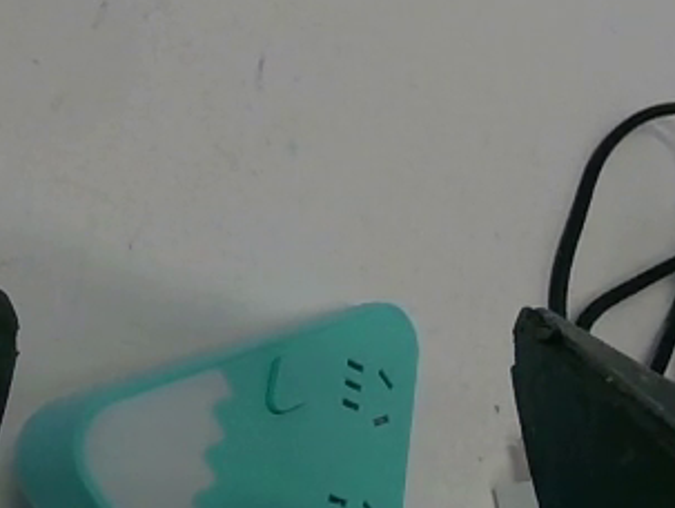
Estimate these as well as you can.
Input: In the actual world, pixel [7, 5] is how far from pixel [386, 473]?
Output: The segment joining pixel [7, 5] and pixel [386, 473] has a length of 19.5 cm.
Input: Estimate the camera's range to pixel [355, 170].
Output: Pixel [355, 170] lies at roughly 34.7 cm from the camera.
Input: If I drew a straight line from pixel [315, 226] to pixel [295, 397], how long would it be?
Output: Between pixel [315, 226] and pixel [295, 397], the distance is 9.2 cm.
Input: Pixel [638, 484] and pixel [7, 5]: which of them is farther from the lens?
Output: Between pixel [638, 484] and pixel [7, 5], the greater distance from the camera belongs to pixel [7, 5].
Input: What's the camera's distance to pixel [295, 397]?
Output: The depth at pixel [295, 397] is 25.0 cm.
